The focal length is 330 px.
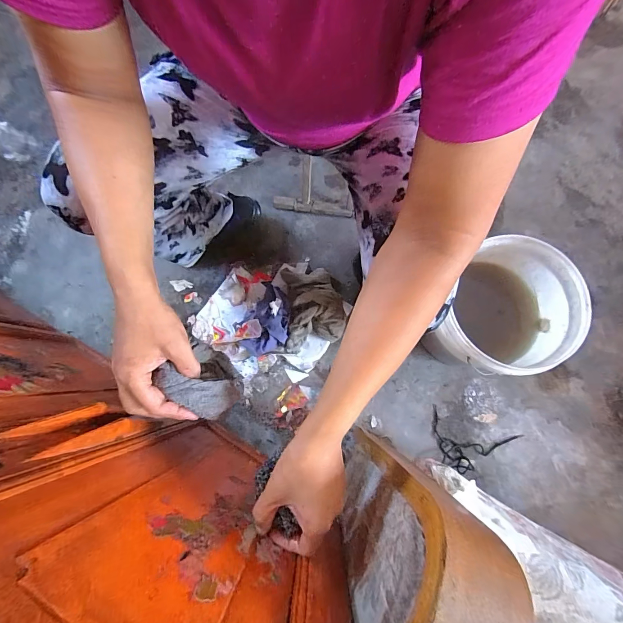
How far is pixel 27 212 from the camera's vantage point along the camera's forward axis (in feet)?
2.895

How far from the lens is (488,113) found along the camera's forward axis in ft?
0.693

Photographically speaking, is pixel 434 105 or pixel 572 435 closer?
pixel 434 105

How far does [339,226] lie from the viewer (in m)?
0.868

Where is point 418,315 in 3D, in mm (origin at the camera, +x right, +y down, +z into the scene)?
(99, 4, 307)

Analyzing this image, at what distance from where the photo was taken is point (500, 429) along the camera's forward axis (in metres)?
0.775

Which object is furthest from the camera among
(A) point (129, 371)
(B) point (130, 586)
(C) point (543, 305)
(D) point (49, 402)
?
(C) point (543, 305)

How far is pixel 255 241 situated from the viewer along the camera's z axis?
0.864 meters

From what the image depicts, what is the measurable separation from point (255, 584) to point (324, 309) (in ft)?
1.810

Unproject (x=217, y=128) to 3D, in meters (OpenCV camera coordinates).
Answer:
(-0.130, -0.253, 0.460)

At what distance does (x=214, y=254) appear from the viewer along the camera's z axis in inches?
33.56

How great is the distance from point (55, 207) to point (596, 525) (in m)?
1.133

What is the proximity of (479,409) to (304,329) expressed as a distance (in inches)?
17.99

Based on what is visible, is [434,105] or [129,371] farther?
[129,371]

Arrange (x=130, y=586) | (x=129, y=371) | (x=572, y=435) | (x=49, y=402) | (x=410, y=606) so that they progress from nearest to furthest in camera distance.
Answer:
1. (x=130, y=586)
2. (x=410, y=606)
3. (x=129, y=371)
4. (x=49, y=402)
5. (x=572, y=435)

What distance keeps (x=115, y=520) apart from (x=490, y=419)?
781 millimetres

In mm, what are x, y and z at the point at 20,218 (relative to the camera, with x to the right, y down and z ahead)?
(-773, -247, 878)

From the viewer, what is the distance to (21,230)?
87.4 cm

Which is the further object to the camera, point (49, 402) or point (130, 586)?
point (49, 402)

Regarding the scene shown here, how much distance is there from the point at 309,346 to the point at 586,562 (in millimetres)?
602

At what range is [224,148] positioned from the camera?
1.570 ft

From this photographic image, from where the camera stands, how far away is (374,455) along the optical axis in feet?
1.725

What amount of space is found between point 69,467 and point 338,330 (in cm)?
58.4
